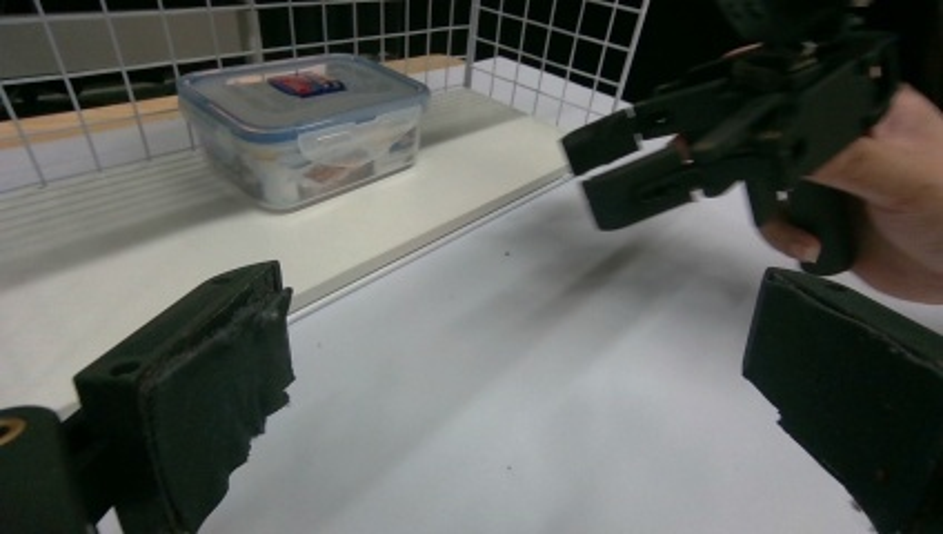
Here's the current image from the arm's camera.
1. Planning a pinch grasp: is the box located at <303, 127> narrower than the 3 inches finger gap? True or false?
false
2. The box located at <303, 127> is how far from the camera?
23.8 centimeters
